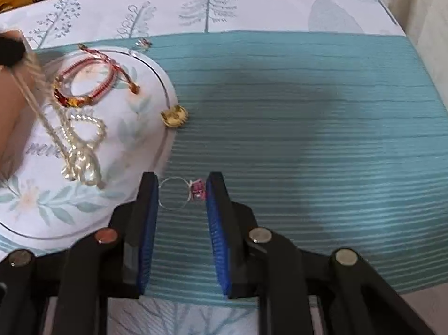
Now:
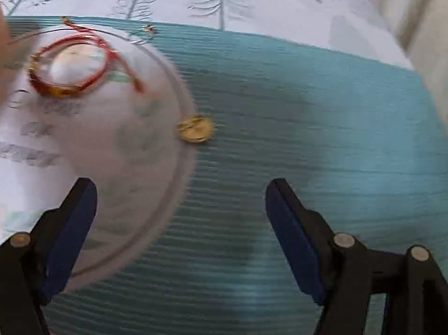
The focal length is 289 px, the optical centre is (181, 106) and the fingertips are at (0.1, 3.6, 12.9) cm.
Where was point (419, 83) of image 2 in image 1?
[407, 47]
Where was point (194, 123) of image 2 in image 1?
[173, 112]
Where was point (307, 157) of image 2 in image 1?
[273, 130]
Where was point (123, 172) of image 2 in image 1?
[121, 155]
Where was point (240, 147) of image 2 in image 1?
[214, 127]
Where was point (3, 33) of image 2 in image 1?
[33, 64]
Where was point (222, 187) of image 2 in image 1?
[195, 160]
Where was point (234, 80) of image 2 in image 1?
[212, 73]
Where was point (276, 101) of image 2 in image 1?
[248, 86]
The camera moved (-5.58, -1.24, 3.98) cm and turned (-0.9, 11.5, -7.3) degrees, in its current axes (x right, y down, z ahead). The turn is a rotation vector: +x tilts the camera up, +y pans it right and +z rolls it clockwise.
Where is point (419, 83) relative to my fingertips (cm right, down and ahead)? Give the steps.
In image 1: (407, 47)
Lens distortion: too large to triangulate
Depth ≈ 21.6 cm
Right of the camera ≈ 23.9 cm
Down from the camera ≈ -2.3 cm
From the fingertips = (right, down, depth) − fingertips = (23.9, -2.3, 21.6) − (0.1, 3.6, 12.9) = (23.8, -5.9, 8.7) cm
Would closing now pinch that exact spot? no
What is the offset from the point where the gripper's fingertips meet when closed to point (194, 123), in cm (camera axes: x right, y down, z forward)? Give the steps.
In image 1: (173, 112)
Lens distortion: small
With the camera's turn undone = (173, 112) rotated by (0.9, -11.5, 7.3) degrees = (114, 103)
Shift in x = 114 − 194 = -80 px
Pixels from centre = 114 − 181 = -67 px
Depth = (focal length × move right − pixels from centre × move ahead) ÷ shift = (289 × (-5.58) − (-67) × 3.98) ÷ (-80) = (-1612.62 − (-266.66)) ÷ (-80) = -1345.96 ÷ (-80) = 16.8 cm
Right of the camera = (x − centre x) × depth ÷ focal length = (194 − 181) × 16.8 ÷ 289 = 0.8 cm
Down from the camera = (y − centre y) × depth ÷ focal length = (123 − 106) × 16.8 ÷ 289 = 1.0 cm
From the fingertips = (right, down, depth) − fingertips = (0.8, 1.0, 16.8) − (0.1, 3.6, 12.9) = (0.7, -2.6, 3.9) cm
Would closing now pinch that exact spot? no
